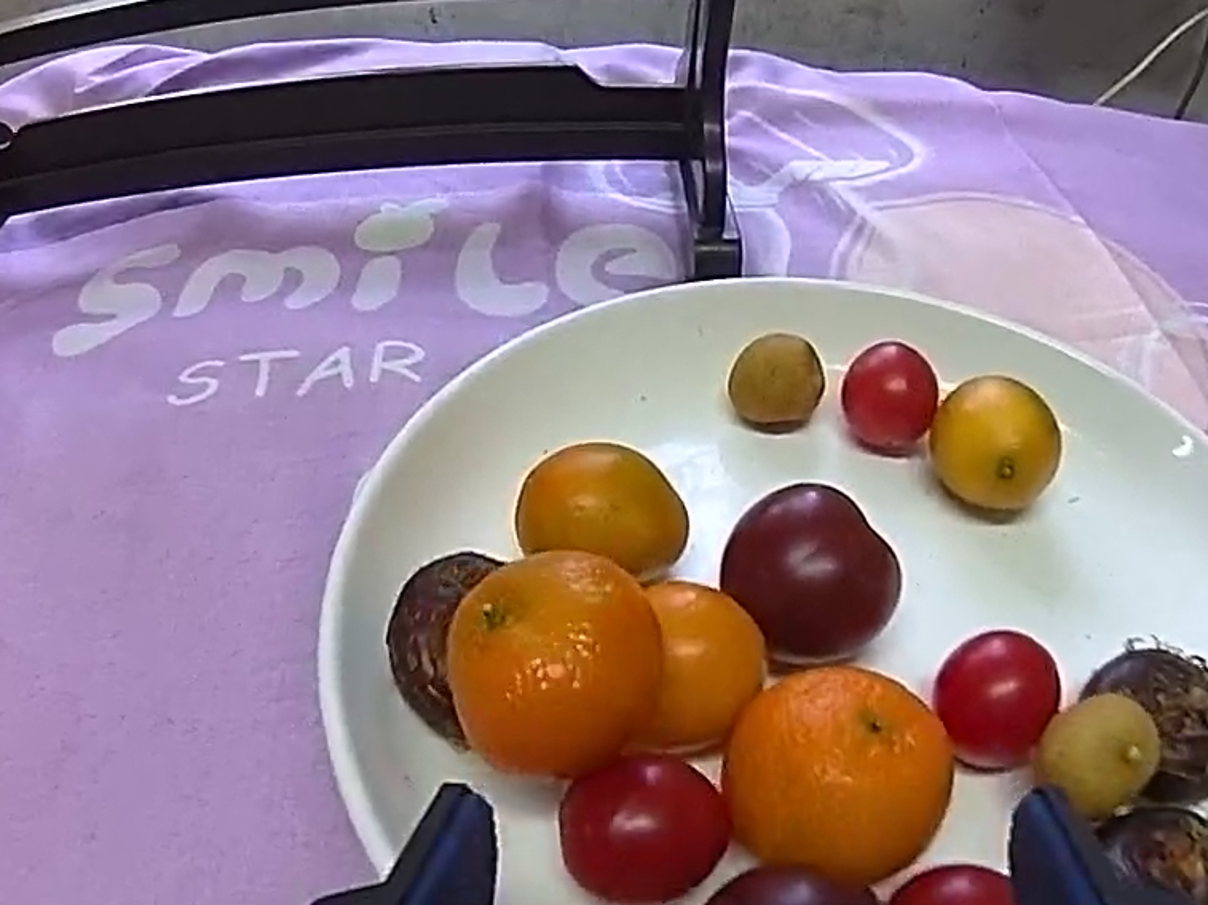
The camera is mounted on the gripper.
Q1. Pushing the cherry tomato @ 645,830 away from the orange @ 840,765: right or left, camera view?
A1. Left.

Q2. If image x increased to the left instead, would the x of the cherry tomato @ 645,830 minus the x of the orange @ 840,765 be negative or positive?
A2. Positive.

